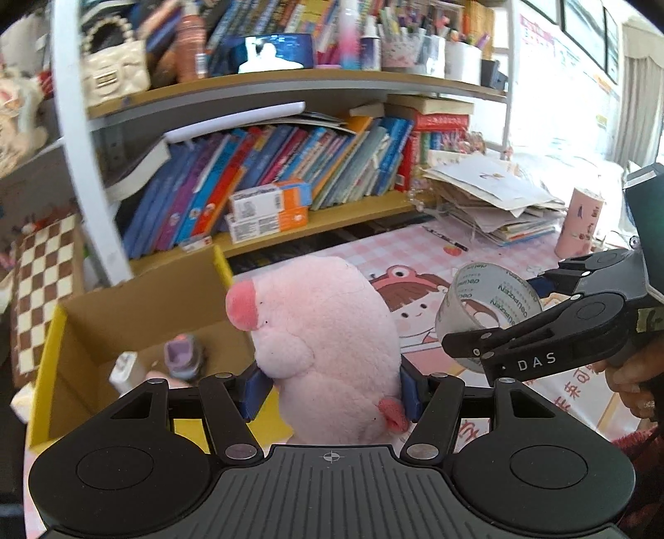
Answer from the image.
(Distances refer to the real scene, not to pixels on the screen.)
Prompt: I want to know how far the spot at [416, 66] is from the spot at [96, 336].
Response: 68.5 centimeters

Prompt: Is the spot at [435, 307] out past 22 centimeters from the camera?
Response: yep

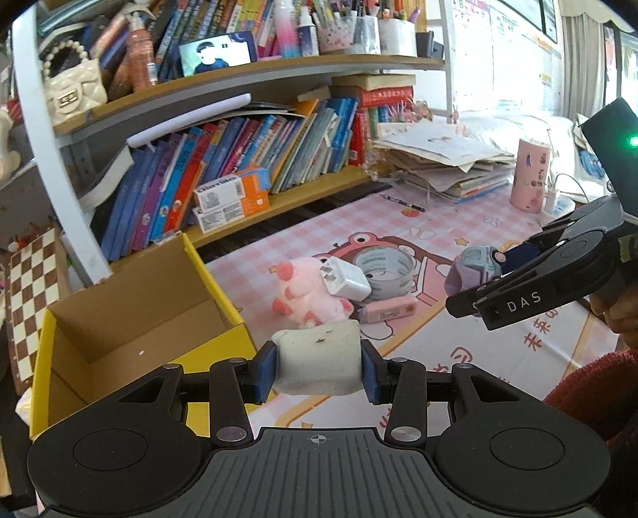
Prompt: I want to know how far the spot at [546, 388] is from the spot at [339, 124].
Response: 65.9 centimeters

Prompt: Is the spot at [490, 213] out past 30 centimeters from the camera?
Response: yep

